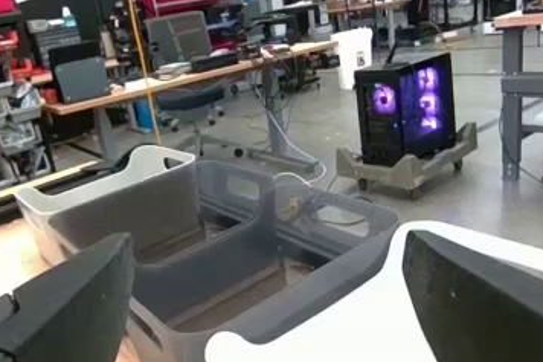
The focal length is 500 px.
For the PC tower near (404, 92), is its width over 0.8 ft? Write 1 for yes and 0 for no.
1
Give me the depth of the PC tower near (404, 92). Give it in feet. Just the number.
7.3
I need the actual distance from the PC tower near (404, 92) to the dark grey bin near (255, 278), not the on-screen one. Give it in feet. Just the number.
6.5
What's the distance to the dark grey bin near (255, 278) from the camera position in feet? Just the number.
1.6
